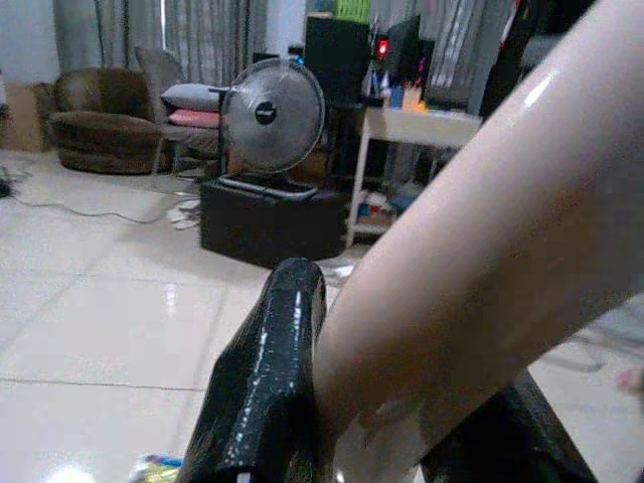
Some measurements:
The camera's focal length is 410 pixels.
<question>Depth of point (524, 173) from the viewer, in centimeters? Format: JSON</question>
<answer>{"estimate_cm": 6.1}</answer>
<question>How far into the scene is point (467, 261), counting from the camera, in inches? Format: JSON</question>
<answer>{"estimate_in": 2.7}</answer>
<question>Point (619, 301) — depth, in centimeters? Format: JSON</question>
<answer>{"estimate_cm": 7.0}</answer>
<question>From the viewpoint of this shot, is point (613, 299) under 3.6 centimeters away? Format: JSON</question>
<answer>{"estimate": false}</answer>
